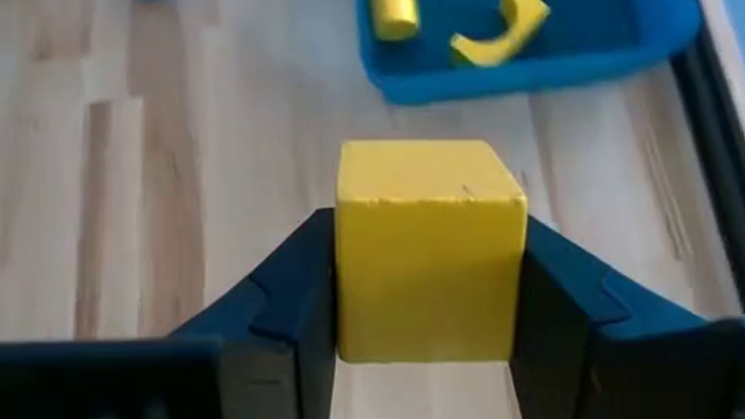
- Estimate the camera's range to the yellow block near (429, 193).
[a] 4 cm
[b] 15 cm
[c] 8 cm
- c
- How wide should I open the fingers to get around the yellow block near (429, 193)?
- 3 cm
